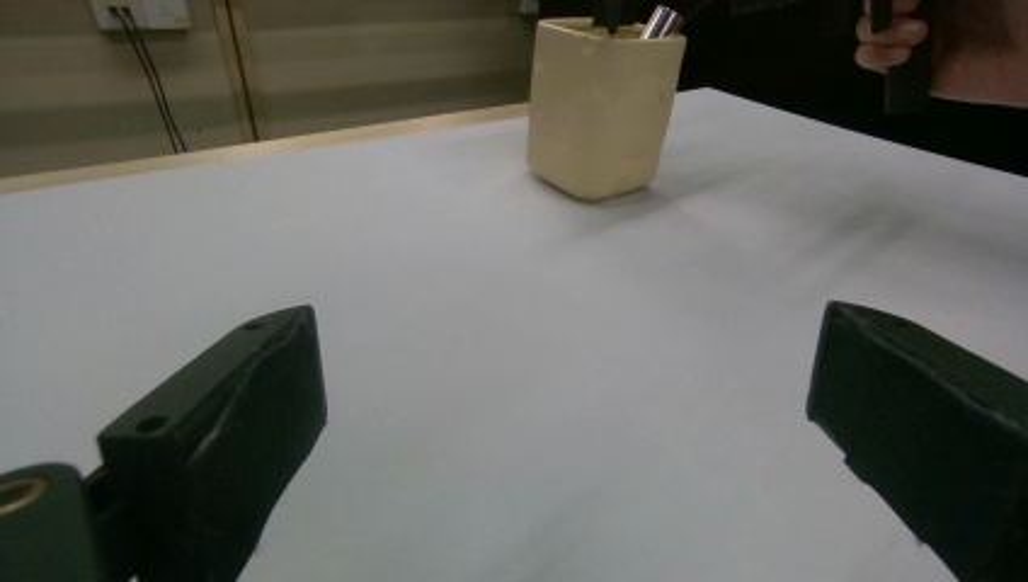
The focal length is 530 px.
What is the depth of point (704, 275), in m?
0.310
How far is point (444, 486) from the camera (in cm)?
18.2
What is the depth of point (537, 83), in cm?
36.1
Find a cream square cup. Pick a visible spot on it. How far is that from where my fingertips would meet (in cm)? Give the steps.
Where the fingertips would meet: at (563, 321), depth ≈ 11.2 cm
Cream square cup: at (604, 78), depth ≈ 32.2 cm
Forward = object depth − fingertip depth = 32.2 − 11.2 = 21.0 cm
Right of the fingertips ≈ 4.6 cm
Down from the fingertips ≈ -13.7 cm
Straight-line distance = √(forward² + right² + down²) = √(21.0² + 4.6² + (-13.7)²) = 25.5 cm
